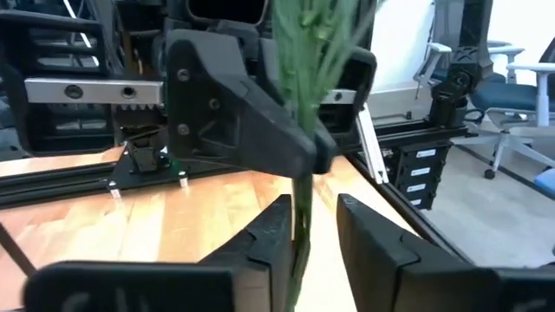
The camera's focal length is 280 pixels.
lens-to-point x=138, y=178 distance: 45.9 centimeters
lens-to-point x=238, y=54 distance: 13.0 centimeters
lens-to-point x=352, y=163 distance: 53.3 centimeters
lens-to-point x=180, y=134 distance: 13.1 centimeters
lens-to-point x=521, y=107 distance: 178.6 centimeters
lens-to-point x=70, y=253 distance: 35.4 centimeters
depth of point x=73, y=188: 45.5 centimeters
